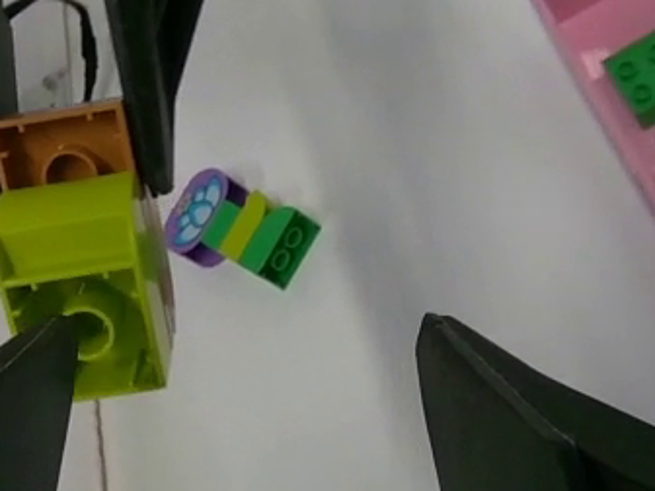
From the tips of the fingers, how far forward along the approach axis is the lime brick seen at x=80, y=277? Around 2.4 cm forward.
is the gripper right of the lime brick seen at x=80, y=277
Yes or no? Yes
